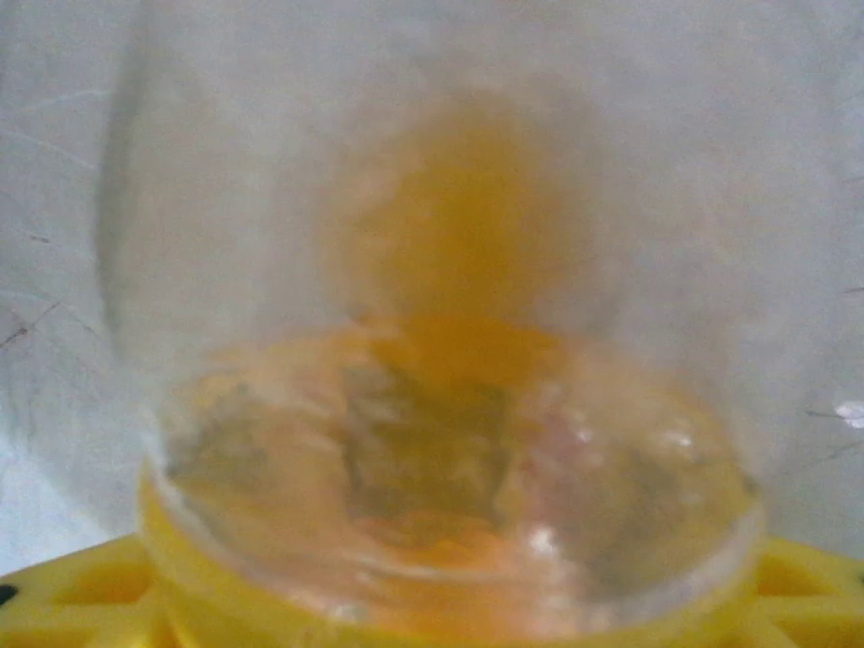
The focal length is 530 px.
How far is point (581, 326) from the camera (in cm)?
8.5
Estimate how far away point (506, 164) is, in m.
0.081
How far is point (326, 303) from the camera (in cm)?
9.6
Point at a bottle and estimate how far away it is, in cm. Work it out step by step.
Pixel: (439, 304)
Opposite edges: (111, 324), (802, 324)
Span in the image = 802 - 111 = 691 px
Real span ≈ 12.4 cm
Depth = focal length · real span / span in the image = 530 · 12.4 / 691 = 9.5 cm
